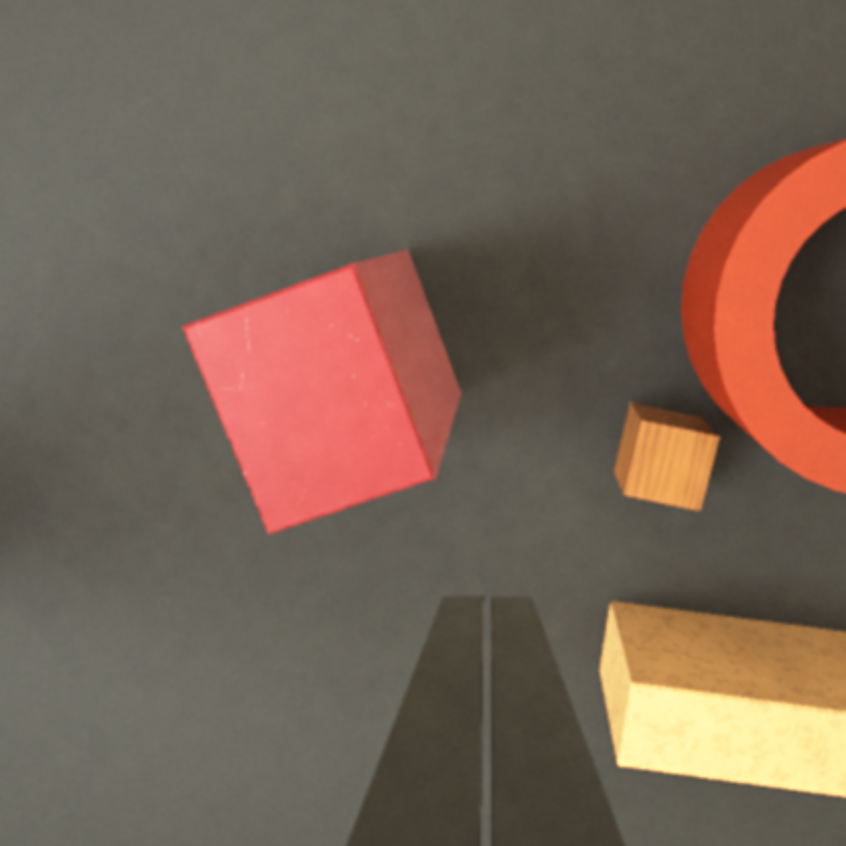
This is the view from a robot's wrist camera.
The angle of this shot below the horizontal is 74 deg.
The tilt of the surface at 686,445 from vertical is 90 deg.
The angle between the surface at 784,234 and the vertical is 90 deg.
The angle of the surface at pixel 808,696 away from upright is 1 deg.
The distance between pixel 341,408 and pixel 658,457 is 12.1 cm.
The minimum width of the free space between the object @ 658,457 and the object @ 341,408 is 6.1 cm.
